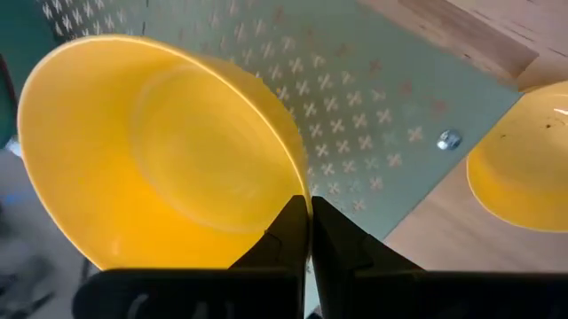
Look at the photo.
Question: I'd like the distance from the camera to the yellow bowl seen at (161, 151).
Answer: 14.6 centimetres.

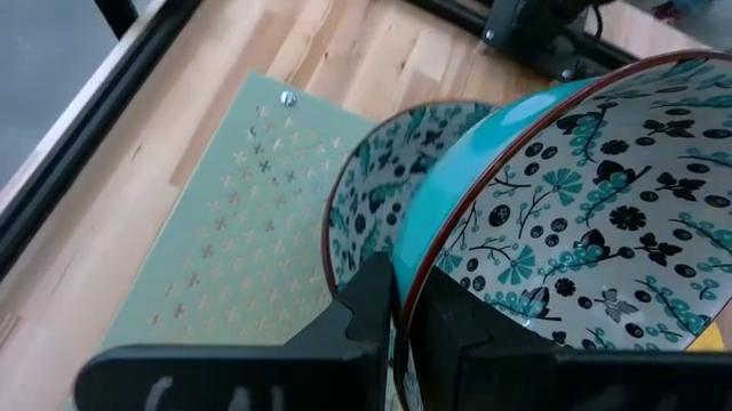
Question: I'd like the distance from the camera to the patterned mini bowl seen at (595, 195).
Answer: 14.3 centimetres.

